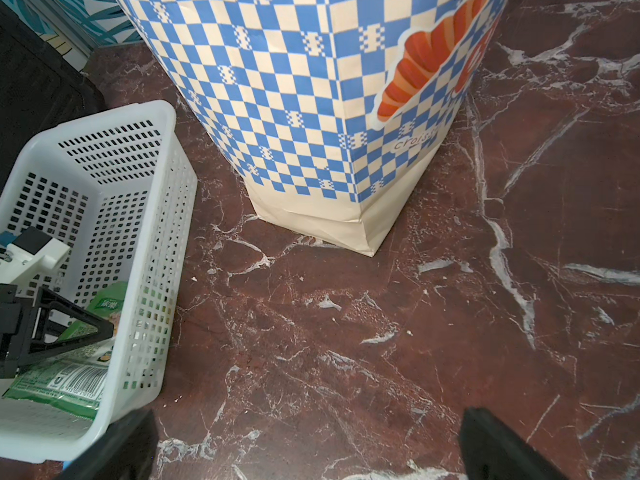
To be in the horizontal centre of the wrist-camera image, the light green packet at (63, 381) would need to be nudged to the right.
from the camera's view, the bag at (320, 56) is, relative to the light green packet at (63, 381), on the right.
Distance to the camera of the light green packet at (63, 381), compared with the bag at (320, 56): farther.
